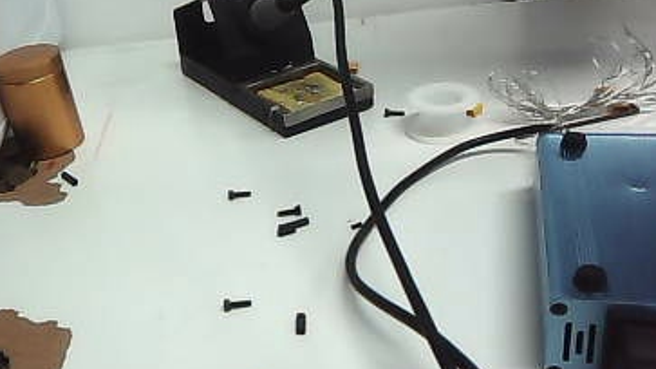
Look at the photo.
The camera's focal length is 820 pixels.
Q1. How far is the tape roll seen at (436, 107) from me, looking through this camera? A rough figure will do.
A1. In camera coordinates, the tape roll seen at (436, 107) has a depth of 53 centimeters.

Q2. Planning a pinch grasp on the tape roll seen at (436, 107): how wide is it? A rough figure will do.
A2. From the image, the width of the tape roll seen at (436, 107) is estimated at 4 centimeters.

